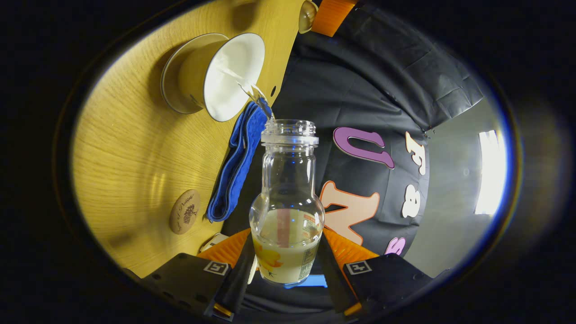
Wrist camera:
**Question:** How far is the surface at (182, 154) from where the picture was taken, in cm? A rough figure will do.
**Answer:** About 16 cm.

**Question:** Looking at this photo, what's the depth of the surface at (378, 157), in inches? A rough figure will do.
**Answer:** Roughly 25 in from the viewpoint.

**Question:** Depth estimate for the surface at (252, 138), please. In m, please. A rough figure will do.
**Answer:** Close to 0.44 m.

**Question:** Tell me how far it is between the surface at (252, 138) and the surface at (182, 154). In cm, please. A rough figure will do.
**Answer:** Looks like 29 cm.

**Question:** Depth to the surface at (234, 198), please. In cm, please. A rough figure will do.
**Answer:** It's about 32 cm away.

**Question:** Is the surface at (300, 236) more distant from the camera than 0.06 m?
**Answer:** Yep.

